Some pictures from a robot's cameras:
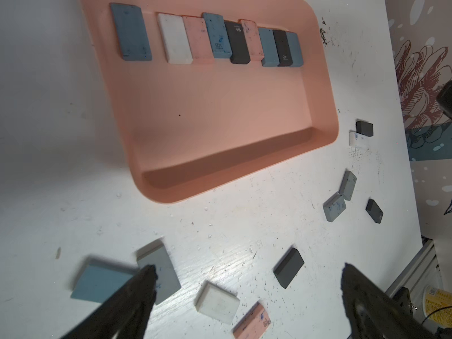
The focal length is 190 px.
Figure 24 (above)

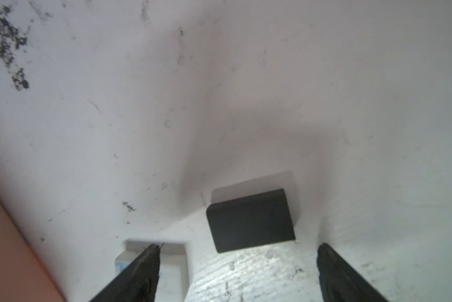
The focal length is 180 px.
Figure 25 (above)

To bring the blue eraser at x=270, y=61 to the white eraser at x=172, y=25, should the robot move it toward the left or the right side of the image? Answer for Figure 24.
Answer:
left
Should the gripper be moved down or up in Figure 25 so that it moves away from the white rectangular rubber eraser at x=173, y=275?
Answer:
up
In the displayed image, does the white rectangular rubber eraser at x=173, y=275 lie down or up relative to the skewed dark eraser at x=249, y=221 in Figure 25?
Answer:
down
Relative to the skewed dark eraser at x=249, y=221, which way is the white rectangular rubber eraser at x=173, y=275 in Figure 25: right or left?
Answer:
left
